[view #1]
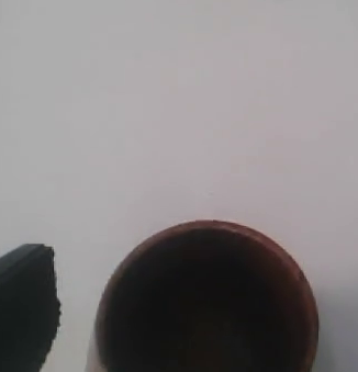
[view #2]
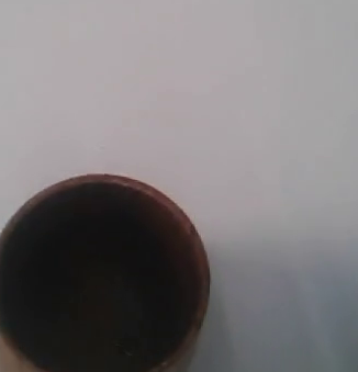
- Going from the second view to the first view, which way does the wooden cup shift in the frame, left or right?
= right
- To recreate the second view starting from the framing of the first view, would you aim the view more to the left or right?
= right
